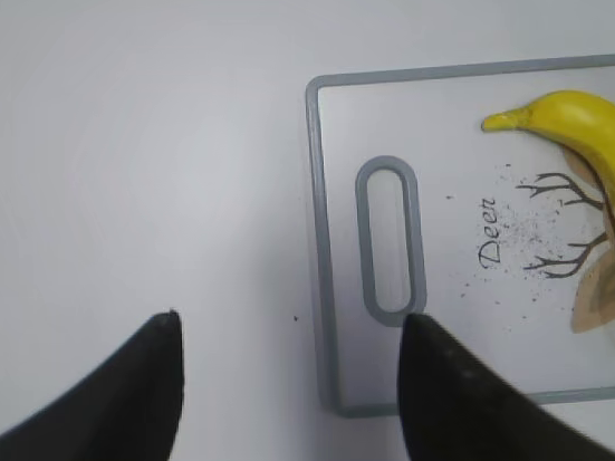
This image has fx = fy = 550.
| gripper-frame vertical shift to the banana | up 0.7 cm |
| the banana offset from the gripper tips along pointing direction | 22.9 cm |
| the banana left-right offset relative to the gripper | right 17.2 cm |
